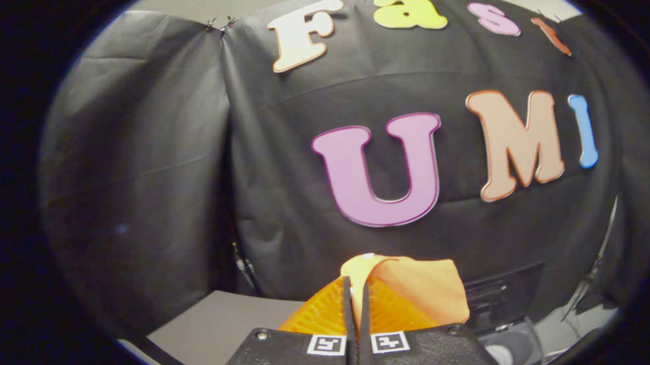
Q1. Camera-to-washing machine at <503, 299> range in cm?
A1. 34.7 centimetres

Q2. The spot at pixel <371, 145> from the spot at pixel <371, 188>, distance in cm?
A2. 11.2 centimetres

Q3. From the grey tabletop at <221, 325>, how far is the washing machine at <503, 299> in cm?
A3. 70.7 centimetres

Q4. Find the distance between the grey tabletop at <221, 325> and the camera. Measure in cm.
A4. 30.8 centimetres

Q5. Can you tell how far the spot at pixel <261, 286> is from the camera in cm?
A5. 60.3 centimetres

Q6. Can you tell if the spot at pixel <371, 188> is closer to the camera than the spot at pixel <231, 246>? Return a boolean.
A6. True

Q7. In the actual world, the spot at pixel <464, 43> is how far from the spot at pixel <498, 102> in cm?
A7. 21.4 centimetres

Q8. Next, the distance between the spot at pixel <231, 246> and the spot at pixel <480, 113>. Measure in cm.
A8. 77.6 centimetres

